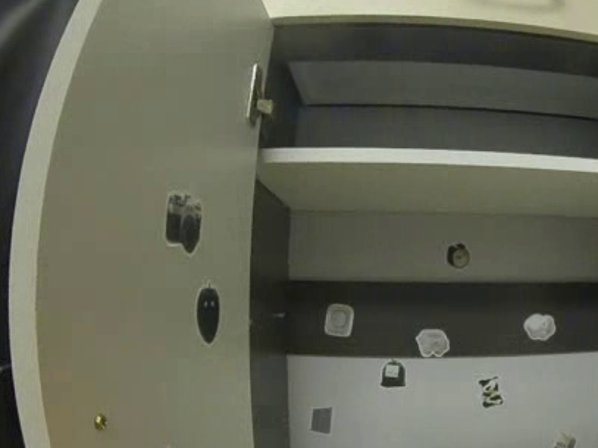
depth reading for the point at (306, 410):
24.5 inches
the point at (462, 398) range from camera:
23.0 inches
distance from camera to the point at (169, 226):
10.0 inches
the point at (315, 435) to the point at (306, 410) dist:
1.8 inches
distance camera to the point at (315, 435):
24.1 inches
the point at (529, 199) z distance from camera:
19.6 inches
